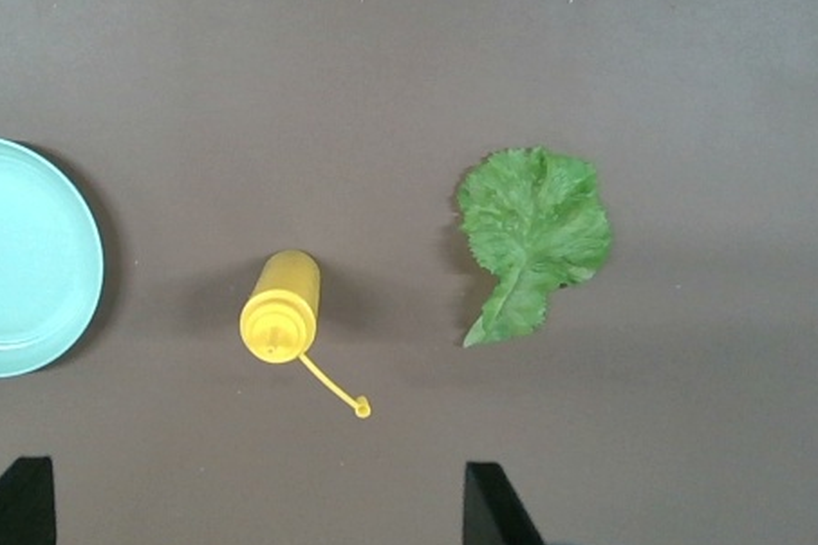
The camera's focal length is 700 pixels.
### If you tore the picture into two strips with a vertical tear separating the yellow squeeze bottle at [280, 311] from the leaf, which strip would the yellow squeeze bottle at [280, 311] be on, the right or left strip?
A. right
B. left
B

### In standard pixel coordinates, does the yellow squeeze bottle at [280, 311] have a smaller x-coordinate than the leaf?
A. yes
B. no
A

